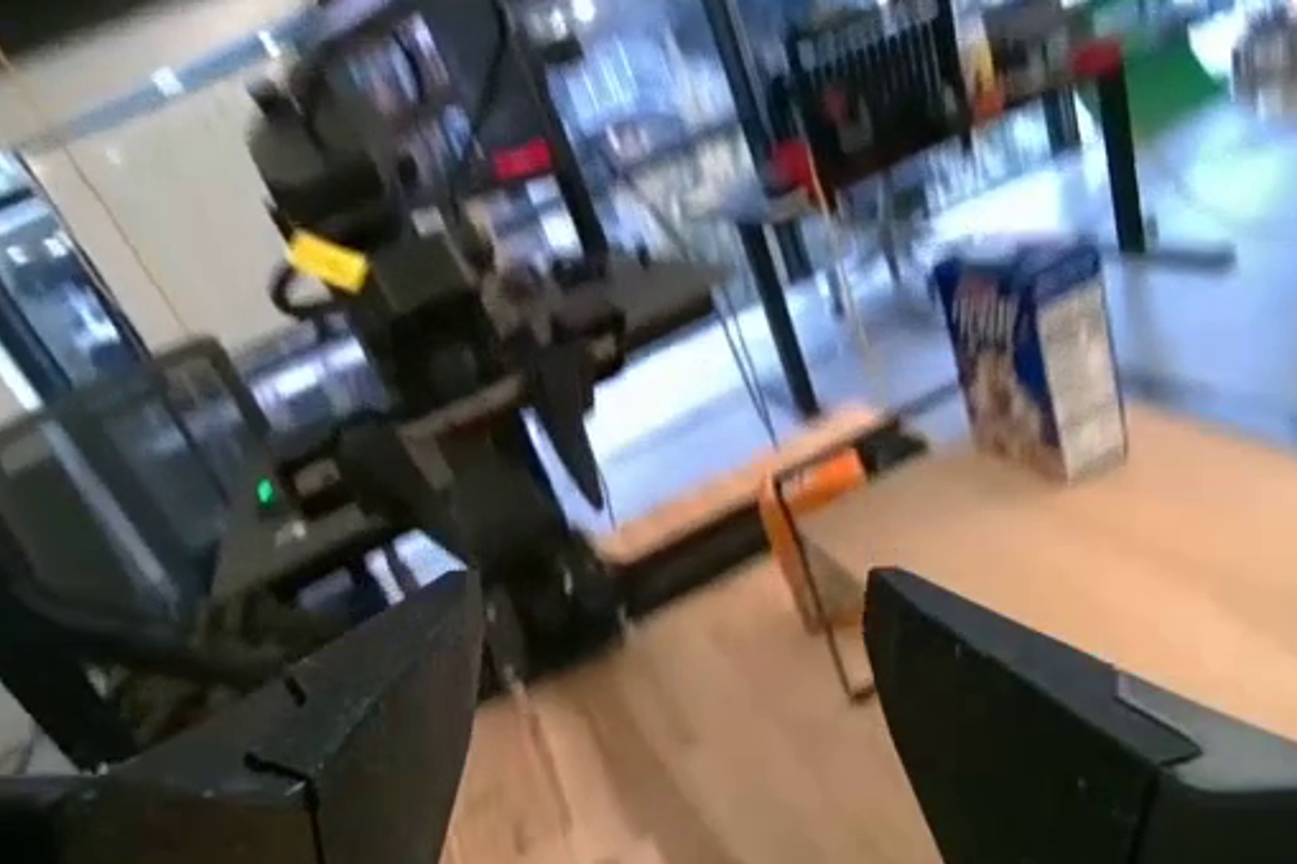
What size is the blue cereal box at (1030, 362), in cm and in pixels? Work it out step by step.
Actual span: about 12.4 cm
Edges: (1012, 244), (1048, 476)
Span in the image = sqrt((1048 - 1012)^2 + (476 - 244)^2) = 235 px
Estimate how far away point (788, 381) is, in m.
2.569
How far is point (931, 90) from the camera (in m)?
2.112
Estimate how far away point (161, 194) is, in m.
3.177
